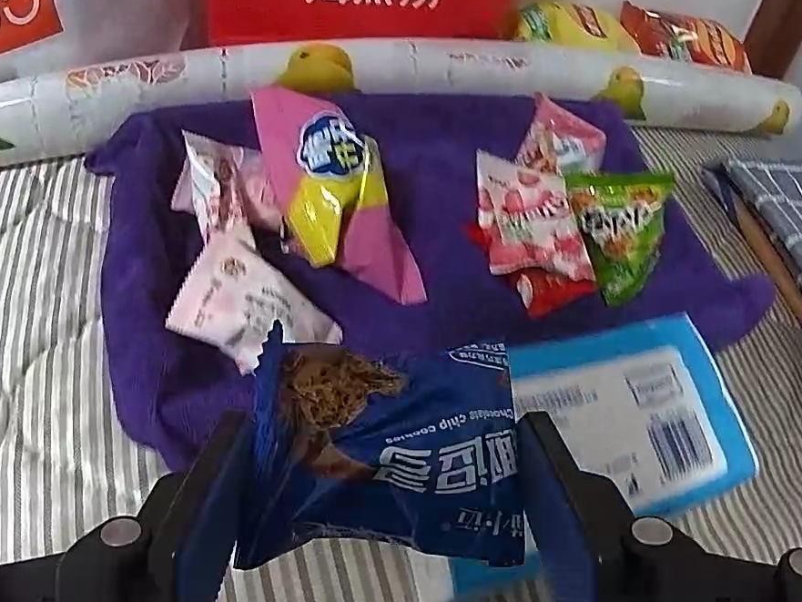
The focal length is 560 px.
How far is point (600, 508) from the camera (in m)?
0.081
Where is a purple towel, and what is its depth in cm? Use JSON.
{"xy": [174, 385], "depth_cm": 20.7}
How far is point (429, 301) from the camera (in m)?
0.295
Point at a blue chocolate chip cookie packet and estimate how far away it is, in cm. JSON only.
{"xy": [401, 451], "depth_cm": 10.4}
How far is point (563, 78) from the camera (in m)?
0.382
